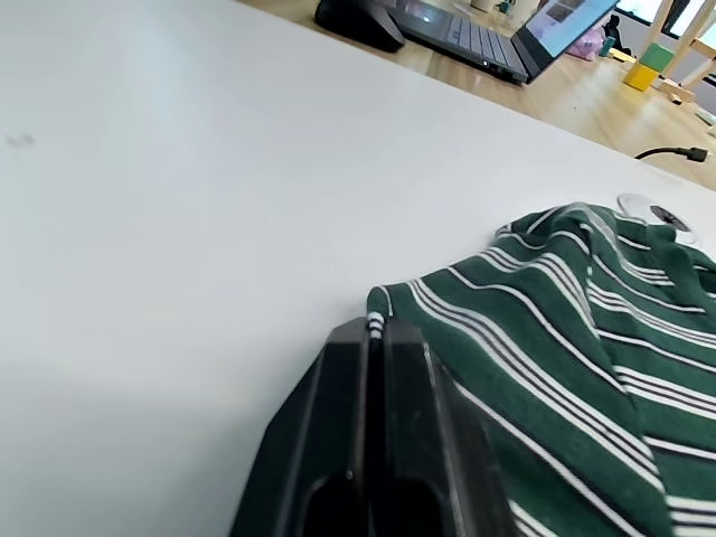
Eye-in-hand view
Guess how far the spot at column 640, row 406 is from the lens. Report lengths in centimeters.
That's 11.2 centimeters.
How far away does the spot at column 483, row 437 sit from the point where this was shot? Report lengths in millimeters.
I'd say 60 millimeters.
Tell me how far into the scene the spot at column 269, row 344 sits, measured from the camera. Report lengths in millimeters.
The camera is 100 millimeters from the spot at column 269, row 344.
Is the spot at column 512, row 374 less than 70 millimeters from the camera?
No.
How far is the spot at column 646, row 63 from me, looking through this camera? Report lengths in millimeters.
I'd estimate 698 millimeters.
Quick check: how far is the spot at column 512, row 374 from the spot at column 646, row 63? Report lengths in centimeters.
roughly 95.4 centimeters
